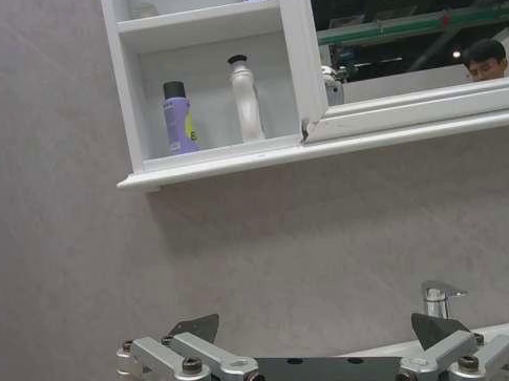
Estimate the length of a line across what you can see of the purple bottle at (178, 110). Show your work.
Physical size ≈ 11.6 cm
Opposite edges: (173, 81), (185, 152)
Size in the image = √((185 − 173)² + (152 − 81)²) = 72 px
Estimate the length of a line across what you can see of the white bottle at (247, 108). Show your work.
Physical size ≈ 14.0 cm
Opposite edges: (237, 56), (253, 139)
Size in the image = √((253 − 237)² + (139 − 56)²) = 85 px
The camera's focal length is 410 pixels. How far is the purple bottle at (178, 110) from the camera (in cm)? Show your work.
Distance from the camera = focal length × physical size ÷ size in the image = 410 × 11.6 ÷ 72 = 66.1 cm
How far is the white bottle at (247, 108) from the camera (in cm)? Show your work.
Distance from the camera = focal length × physical size ÷ size in the image = 410 × 14.0 ÷ 85 = 67.5 cm
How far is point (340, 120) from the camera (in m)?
0.64
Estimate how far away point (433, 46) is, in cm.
68.3
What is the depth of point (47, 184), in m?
0.75
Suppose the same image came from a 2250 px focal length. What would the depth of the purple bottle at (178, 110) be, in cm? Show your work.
Distance from the camera = focal length × physical size ÷ size in the image = 2250 × 11.6 ÷ 72 = 362.5 cm
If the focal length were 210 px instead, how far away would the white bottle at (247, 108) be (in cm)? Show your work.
Distance from the camera = focal length × physical size ÷ size in the image = 210 × 14.0 ÷ 85 = 34.6 cm
